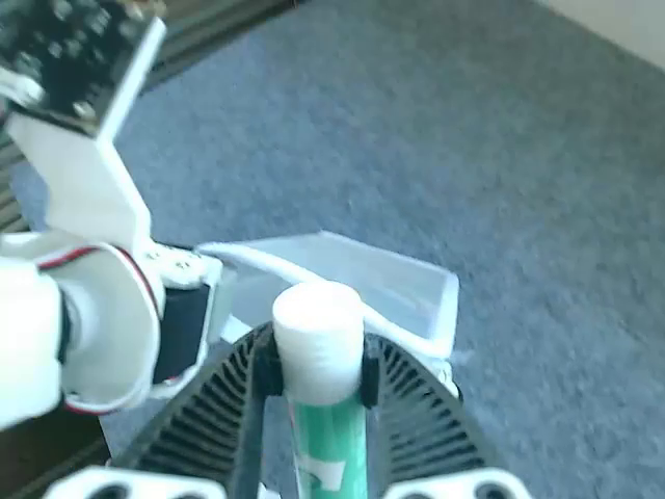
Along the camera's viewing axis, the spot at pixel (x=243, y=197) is 0.459 m out.
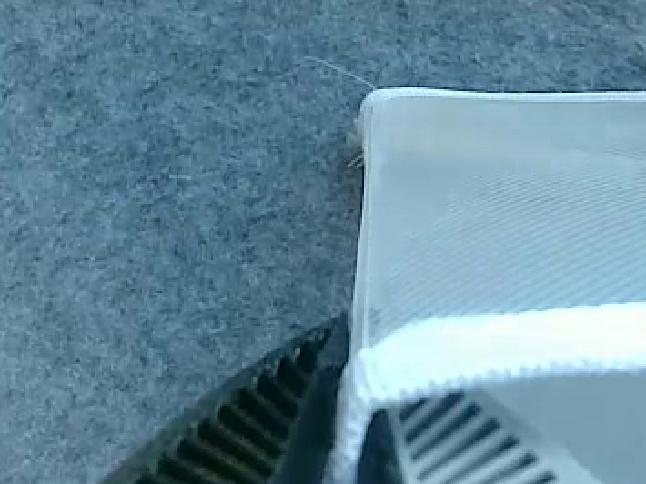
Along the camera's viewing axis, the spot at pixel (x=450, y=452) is 0.096 m out.
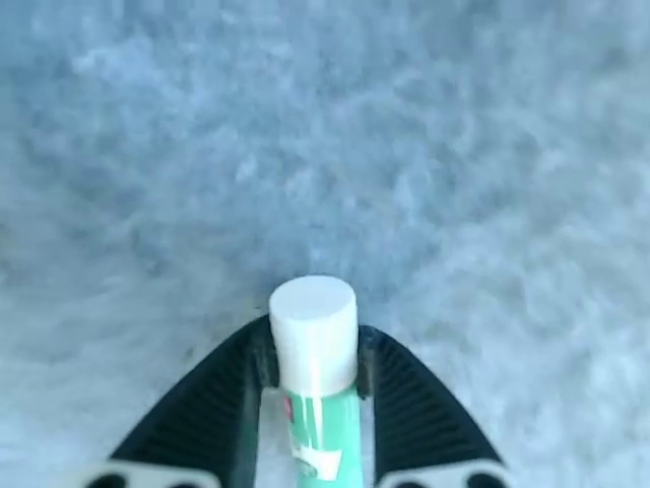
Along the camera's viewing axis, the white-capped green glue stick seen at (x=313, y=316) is 0.101 m out.
